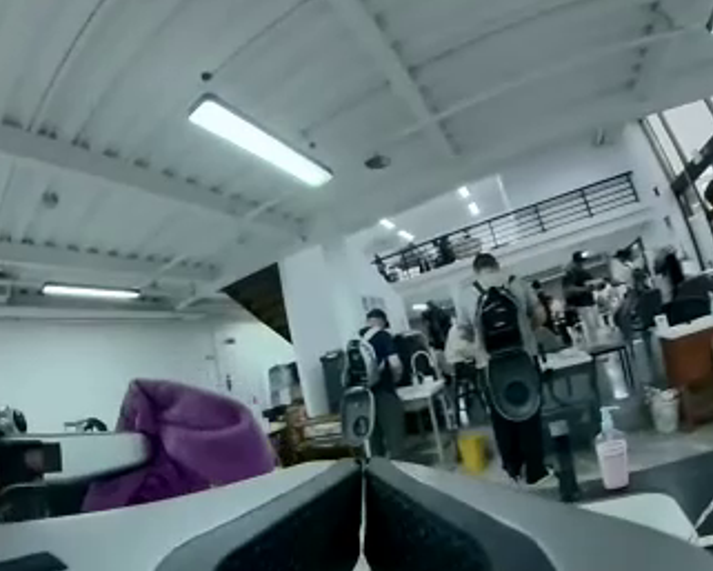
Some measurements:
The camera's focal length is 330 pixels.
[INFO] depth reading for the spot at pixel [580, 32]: 177 centimeters
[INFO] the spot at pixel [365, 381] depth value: 262 centimeters
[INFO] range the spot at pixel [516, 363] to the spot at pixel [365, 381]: 117 centimeters
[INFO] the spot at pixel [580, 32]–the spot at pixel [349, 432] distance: 346 centimeters
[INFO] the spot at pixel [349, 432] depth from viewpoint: 257 centimeters
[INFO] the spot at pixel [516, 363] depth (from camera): 201 centimeters
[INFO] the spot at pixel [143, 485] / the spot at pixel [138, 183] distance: 273 centimeters
